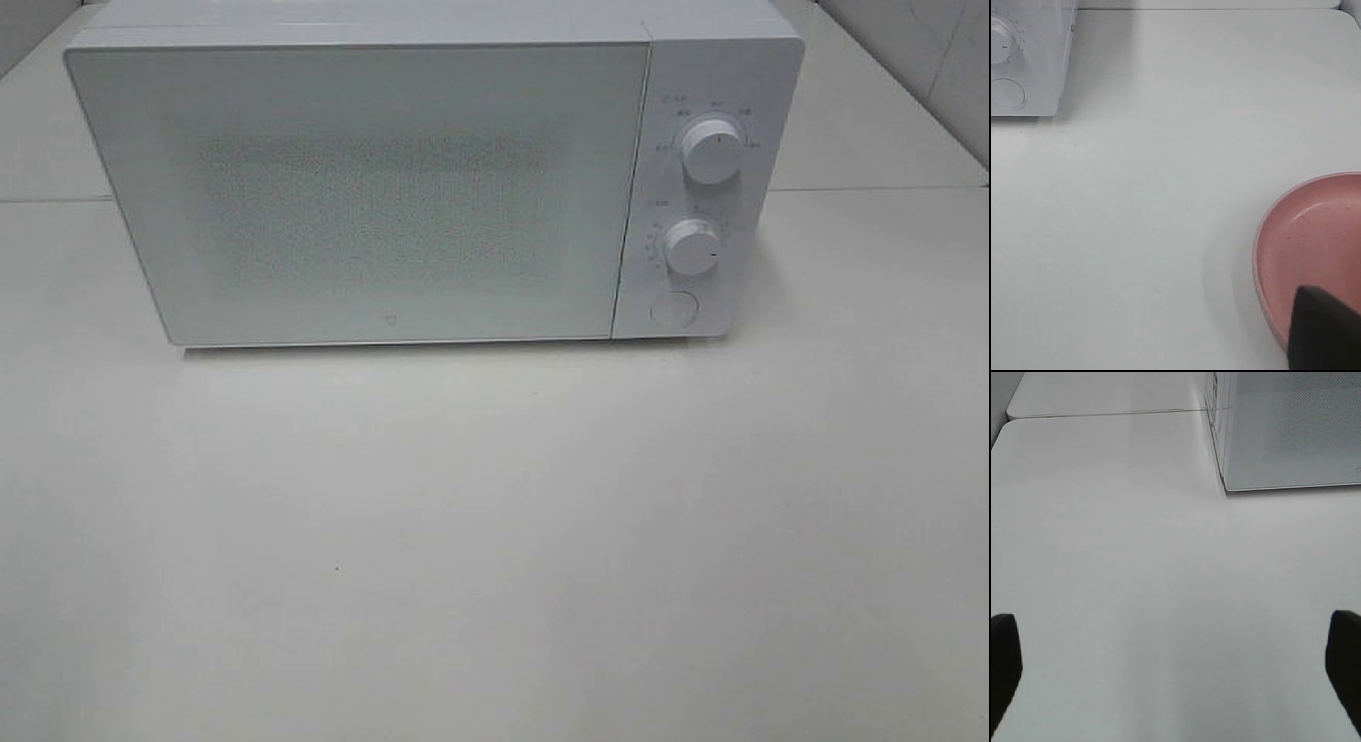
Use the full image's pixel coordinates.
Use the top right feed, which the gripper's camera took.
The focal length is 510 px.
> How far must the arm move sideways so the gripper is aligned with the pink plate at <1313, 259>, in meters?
right by 0.15 m
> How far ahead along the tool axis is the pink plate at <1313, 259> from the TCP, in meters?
about 0.25 m
